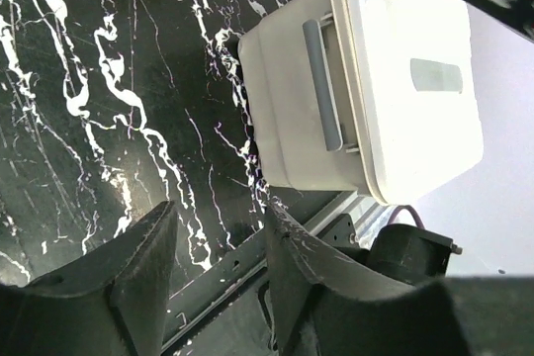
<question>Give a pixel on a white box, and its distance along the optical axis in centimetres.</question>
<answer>(x=370, y=90), 30cm</answer>
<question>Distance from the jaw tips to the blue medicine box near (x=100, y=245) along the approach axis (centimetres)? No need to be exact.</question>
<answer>Not in frame</answer>
